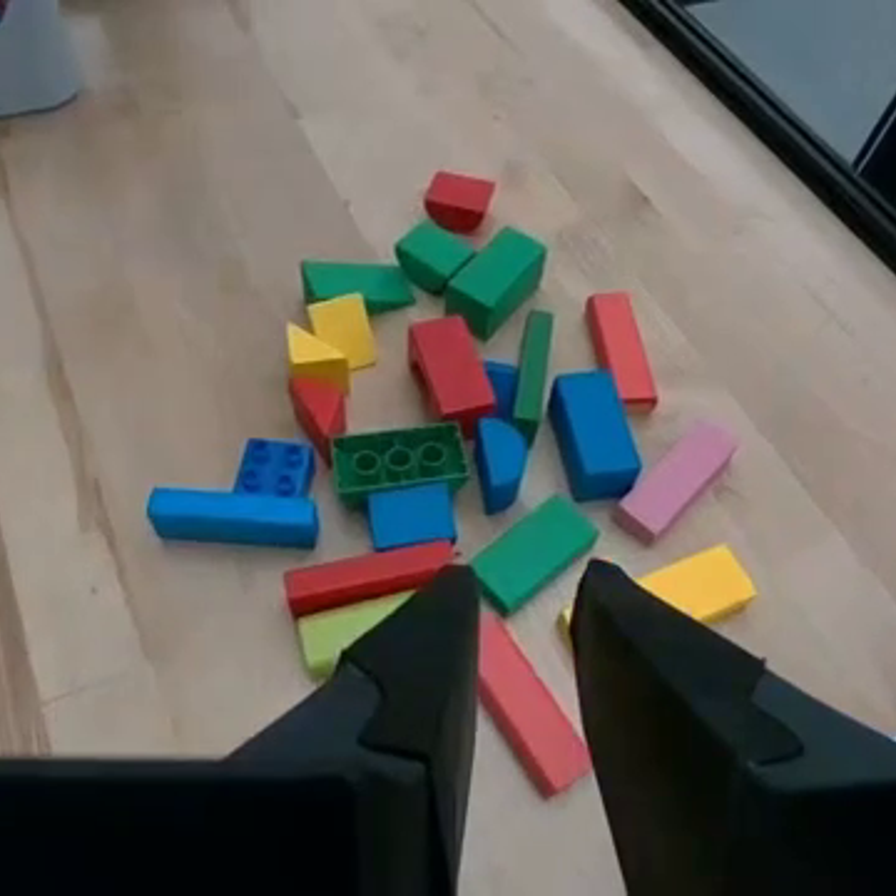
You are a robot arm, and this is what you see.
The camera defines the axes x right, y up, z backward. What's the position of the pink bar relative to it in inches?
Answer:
4.4, -0.6, -15.9
